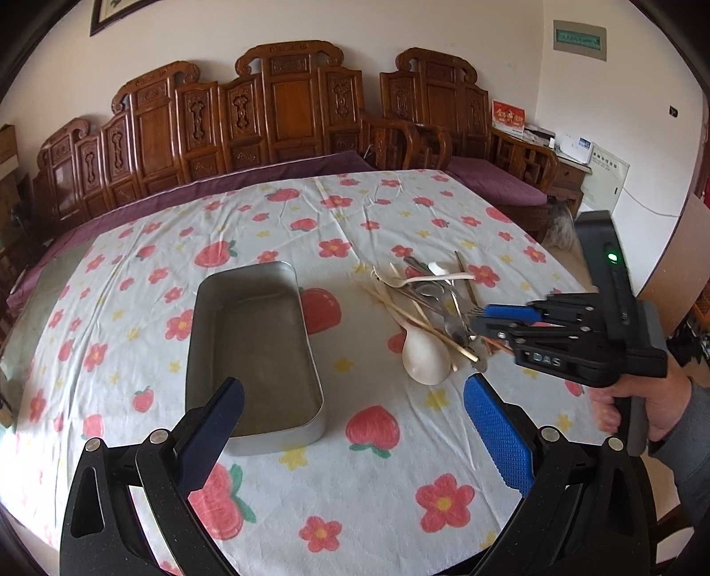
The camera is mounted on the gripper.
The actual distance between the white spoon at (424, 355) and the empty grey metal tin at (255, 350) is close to eighteen centimetres.
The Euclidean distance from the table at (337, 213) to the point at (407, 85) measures one hundred fifteen centimetres.
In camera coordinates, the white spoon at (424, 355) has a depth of twenty-seven centimetres.
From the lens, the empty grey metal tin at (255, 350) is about twenty-nine centimetres away.
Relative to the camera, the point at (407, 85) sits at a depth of one hundred eight centimetres.
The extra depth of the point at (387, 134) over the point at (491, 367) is sixty-one centimetres.
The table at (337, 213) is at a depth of fifty-two centimetres.
